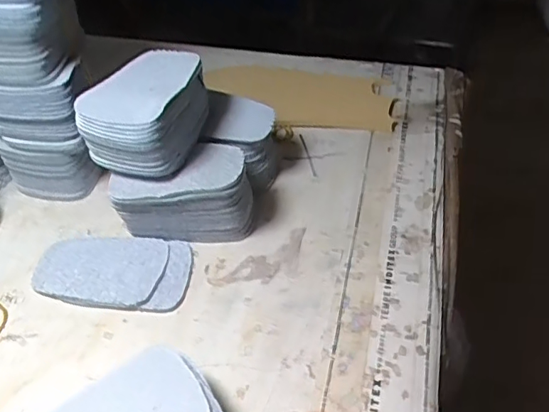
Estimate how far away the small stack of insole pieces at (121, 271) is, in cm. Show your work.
Opposite edges: (35, 268), (190, 279)
Real size: about 12.1 cm
Apparent size = sqrt((190 - 35)^2 + (279 - 268)^2) = 155 px
Focal length: about 540 px
Depth = focal length * real size / apparent size = 540 * 12.1 / 155 = 42.2 cm
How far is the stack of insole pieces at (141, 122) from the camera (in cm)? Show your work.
Opposite edges: (75, 113), (208, 113)
Real size: about 10.3 cm
Apparent size = 208 - 75 = 133 px
Depth = focal length * real size / apparent size = 540 * 10.3 / 133 = 41.8 cm
